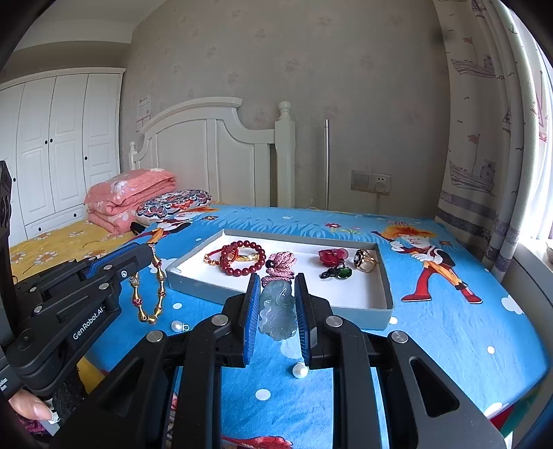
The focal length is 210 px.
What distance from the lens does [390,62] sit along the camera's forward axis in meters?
0.602

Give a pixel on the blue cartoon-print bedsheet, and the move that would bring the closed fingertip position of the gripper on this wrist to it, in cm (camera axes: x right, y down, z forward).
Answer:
(449,311), offset (22.5, 7.3, 6.9)

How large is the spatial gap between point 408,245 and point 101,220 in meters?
1.482

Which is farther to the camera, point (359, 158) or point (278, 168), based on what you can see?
point (278, 168)

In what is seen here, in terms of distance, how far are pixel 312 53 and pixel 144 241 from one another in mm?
1010

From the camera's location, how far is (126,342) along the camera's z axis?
0.554 feet

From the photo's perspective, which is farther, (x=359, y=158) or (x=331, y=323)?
(x=359, y=158)

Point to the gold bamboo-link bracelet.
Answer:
(149, 294)

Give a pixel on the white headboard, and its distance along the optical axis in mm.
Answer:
[207,152], 1099 mm

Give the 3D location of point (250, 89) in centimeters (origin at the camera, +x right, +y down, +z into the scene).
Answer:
(-14.1, -71.2, 92.4)

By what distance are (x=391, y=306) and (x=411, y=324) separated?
0.046m

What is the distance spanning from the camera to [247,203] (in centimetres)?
108.8

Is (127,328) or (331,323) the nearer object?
(331,323)

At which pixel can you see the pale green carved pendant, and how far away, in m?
(278,313), 0.105 m

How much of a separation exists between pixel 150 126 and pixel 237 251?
1.496m

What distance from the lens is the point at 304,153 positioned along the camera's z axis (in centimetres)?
92.0

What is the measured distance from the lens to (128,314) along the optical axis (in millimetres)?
213

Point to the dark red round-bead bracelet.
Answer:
[242, 259]

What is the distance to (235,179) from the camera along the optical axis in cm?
107.1

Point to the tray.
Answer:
(383, 304)

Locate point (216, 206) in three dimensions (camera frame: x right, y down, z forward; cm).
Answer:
(-19.5, -7.2, 66.0)

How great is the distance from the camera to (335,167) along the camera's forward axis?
87.9 cm

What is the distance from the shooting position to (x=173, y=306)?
9.45 inches
